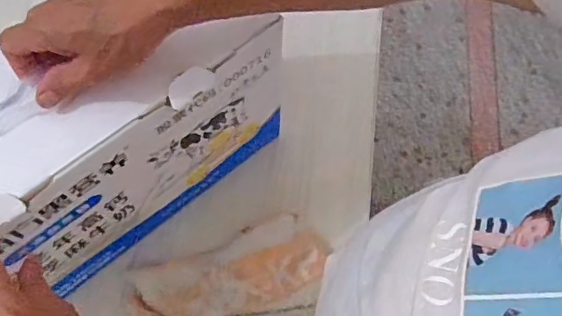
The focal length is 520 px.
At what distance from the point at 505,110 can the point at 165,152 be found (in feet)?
3.798

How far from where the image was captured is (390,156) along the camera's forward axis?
134.3 cm

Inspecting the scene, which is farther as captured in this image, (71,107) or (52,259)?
(52,259)

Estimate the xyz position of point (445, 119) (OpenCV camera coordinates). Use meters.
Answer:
(0.431, -0.102, 1.386)

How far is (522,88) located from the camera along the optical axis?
52.77 inches

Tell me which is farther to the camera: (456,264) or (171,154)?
(171,154)

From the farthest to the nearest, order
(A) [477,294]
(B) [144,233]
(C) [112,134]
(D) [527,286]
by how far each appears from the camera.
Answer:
(B) [144,233]
(C) [112,134]
(A) [477,294]
(D) [527,286]

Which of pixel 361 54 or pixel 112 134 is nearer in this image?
pixel 112 134

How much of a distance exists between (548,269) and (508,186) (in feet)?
0.174

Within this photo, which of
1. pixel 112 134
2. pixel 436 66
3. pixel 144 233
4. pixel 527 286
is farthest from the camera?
pixel 436 66

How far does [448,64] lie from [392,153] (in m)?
0.287

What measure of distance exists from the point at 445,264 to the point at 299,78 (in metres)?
0.422

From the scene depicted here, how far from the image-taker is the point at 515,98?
1357 mm

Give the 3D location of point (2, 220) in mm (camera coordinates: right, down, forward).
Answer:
(-188, 42, 342)

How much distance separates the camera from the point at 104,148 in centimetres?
36.9

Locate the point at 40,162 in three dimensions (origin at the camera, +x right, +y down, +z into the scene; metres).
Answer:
(-0.169, 0.003, 0.358)

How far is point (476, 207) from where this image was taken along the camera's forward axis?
27.5 cm

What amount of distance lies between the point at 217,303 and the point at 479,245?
0.990 feet

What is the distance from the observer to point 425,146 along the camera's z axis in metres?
1.345

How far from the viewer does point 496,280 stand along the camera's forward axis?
242 mm

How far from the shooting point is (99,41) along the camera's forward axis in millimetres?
330

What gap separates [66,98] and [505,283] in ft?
0.989

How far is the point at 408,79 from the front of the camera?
4.576ft
